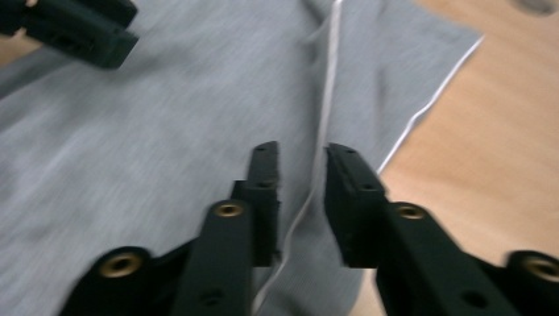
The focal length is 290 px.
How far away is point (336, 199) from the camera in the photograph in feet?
0.296

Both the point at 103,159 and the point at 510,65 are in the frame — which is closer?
the point at 103,159

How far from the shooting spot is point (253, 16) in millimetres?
208

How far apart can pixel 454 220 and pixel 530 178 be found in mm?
70

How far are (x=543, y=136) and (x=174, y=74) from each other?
26.0 centimetres

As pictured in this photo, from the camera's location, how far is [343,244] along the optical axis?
83 mm

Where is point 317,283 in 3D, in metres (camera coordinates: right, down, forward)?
(0.015, 0.049, 0.112)

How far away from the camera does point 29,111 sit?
15.9 centimetres

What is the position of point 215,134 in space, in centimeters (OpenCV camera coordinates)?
(-3.6, -1.4, 16.3)

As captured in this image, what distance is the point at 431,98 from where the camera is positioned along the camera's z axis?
0.676 ft

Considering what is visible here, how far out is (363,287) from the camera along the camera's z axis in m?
0.132

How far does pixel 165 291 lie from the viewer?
61 millimetres

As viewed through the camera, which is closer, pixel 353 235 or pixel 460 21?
pixel 353 235

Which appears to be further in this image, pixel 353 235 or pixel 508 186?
pixel 508 186

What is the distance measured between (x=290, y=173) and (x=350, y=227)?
2.99 inches

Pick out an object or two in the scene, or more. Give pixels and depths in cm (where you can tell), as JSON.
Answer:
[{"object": "cloth", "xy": [164, 132], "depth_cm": 16.3}, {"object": "white cord", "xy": [328, 99]}]

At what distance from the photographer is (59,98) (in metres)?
0.166

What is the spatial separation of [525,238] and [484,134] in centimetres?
7.1
